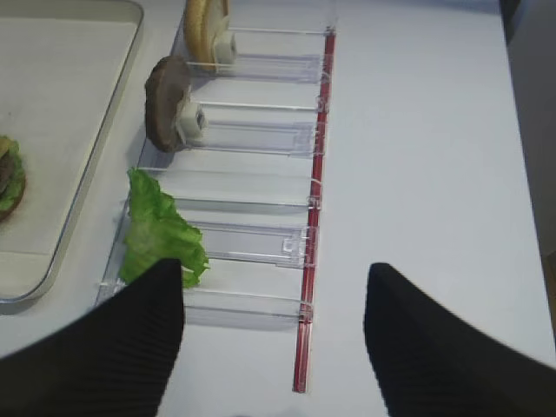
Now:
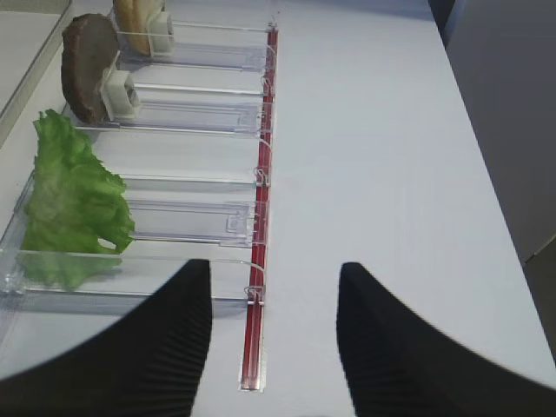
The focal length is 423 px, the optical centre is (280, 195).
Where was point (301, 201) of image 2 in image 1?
[348, 225]
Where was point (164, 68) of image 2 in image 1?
[228, 81]
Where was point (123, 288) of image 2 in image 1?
[200, 301]
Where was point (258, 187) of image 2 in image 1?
[310, 210]
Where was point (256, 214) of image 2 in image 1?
[308, 237]
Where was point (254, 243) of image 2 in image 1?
[306, 265]
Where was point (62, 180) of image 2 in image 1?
[153, 226]
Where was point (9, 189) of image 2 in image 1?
[106, 208]
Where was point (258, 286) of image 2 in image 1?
[308, 304]
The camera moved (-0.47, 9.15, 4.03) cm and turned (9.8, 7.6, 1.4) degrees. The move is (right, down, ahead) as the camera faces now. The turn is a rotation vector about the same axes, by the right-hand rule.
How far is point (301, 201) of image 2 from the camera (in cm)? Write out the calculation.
Same point in image 1: (348, 225)
Lens distortion: small
Without the rotation = (348, 225) rotated by (-9.8, -7.6, -1.4) degrees = (294, 298)
Shift in y = 298 - 201 = 97 px
Pixels from centre = 298 - 195 = 103 px
Depth = (focal length · move down - pixels from centre · move ahead) / shift = (423 · 9.15 - 103 · 4.03) / 97 = (3870.45 - 415.09) / 97 = 3455.36 / 97 = 35.6 cm
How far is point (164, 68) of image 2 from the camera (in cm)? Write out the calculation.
Same point in image 1: (228, 81)
Lens distortion: small
Without the rotation = (228, 81) rotated by (-9.8, -7.6, -1.4) degrees = (170, 156)
Shift in y = 156 - 68 = 88 px
Pixels from centre = 156 - 195 = -39 px
Depth = (focal length · move down - pixels from centre · move ahead) / shift = (423 · 9.15 - (-39) · 4.03) / 88 = (3870.45 - (-157.17)) / 88 = 4027.62 / 88 = 45.8 cm
